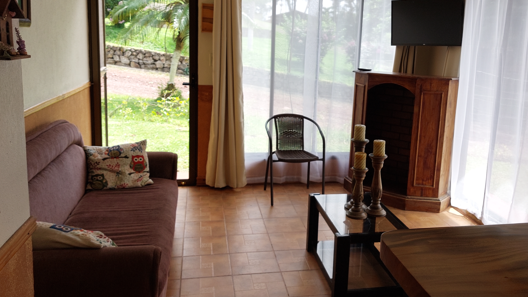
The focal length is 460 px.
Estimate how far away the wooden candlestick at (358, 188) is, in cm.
276.4
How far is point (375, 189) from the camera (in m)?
2.797
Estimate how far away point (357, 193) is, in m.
2.707
